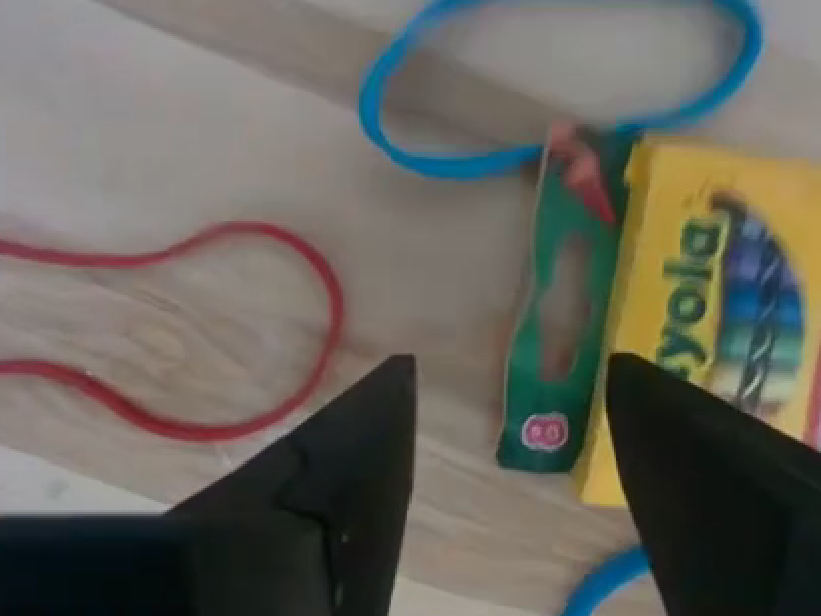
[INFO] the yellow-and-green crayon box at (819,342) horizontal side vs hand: right
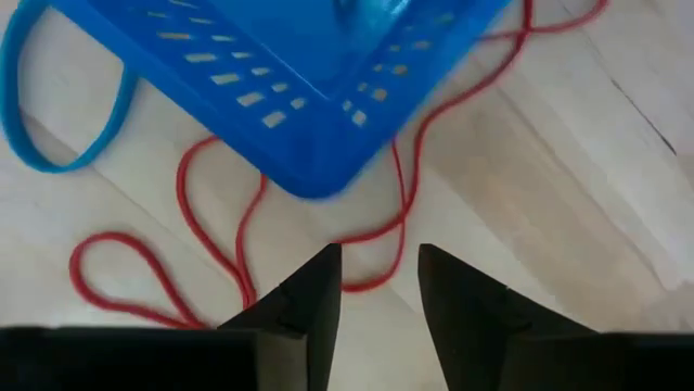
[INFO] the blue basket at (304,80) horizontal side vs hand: left
